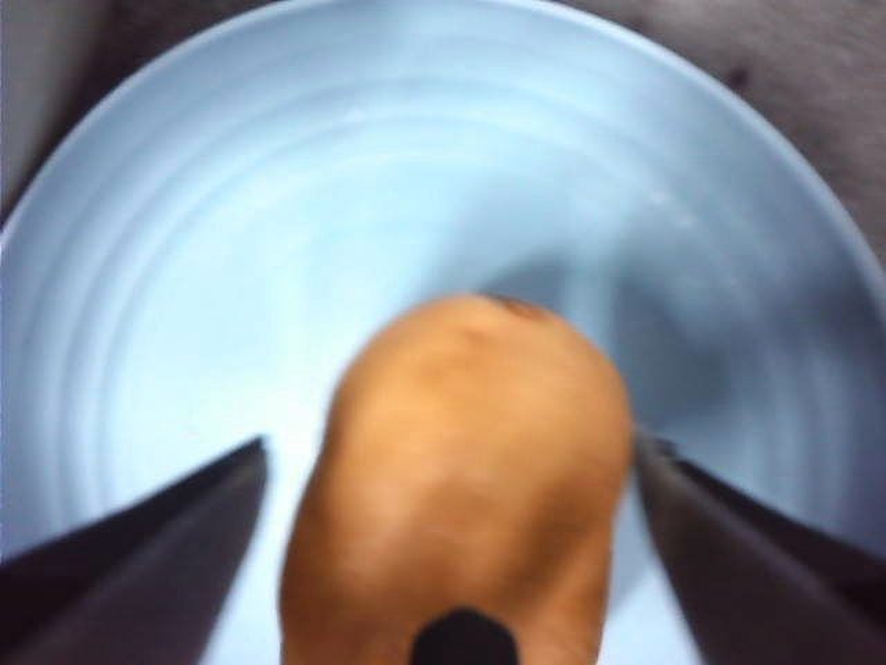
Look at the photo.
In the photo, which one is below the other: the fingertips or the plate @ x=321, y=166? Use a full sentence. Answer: The fingertips appear below the plate @ x=321, y=166 in the photo.
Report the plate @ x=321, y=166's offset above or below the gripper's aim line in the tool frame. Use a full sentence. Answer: From the hand camera's perspective, the plate is offset from the gripper centerline by 5.6 cm up.
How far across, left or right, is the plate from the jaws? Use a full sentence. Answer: The left/right gap between the gripper fingers and the plate measures 3.0 cm to the left.
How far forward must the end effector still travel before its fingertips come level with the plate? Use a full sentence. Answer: The approach depth from the fingertips to the plate is about 3.0 cm.
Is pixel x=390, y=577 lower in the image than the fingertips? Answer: Yes.
